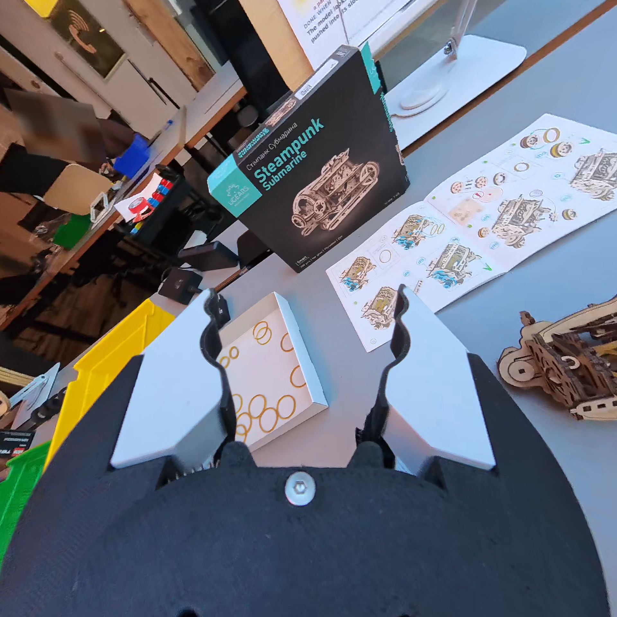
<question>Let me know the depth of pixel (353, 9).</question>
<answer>Estimated at 27.4cm.</answer>
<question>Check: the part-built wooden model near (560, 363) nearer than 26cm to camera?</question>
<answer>yep</answer>
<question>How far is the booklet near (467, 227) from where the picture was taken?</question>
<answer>Depth: 28.2cm.</answer>
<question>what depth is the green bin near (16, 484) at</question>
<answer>47.1cm or so.</answer>
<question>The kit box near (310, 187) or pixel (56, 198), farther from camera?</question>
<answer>Pixel (56, 198), I'd say.</answer>
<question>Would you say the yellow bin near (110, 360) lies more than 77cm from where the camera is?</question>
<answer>nope</answer>
